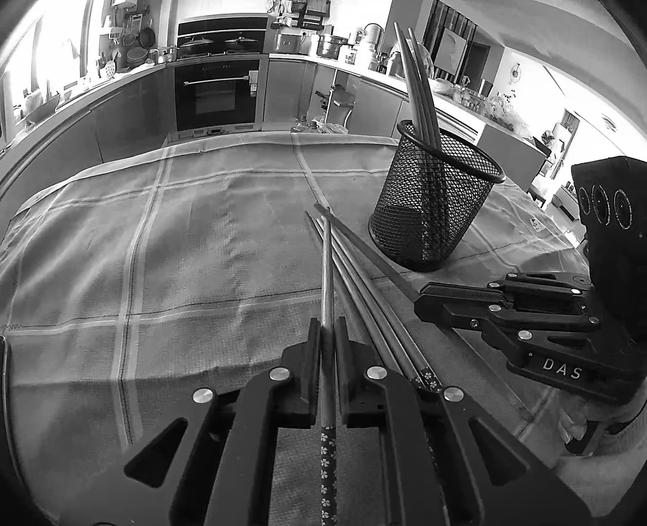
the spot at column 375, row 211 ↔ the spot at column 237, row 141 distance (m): 0.20
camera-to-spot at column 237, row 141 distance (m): 0.27
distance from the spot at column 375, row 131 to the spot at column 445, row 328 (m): 1.17
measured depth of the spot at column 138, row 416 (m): 0.08
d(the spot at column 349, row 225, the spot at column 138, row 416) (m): 0.21
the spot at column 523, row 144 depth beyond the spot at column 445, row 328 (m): 0.49
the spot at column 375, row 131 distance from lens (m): 1.08
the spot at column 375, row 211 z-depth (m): 0.21
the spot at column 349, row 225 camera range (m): 0.21
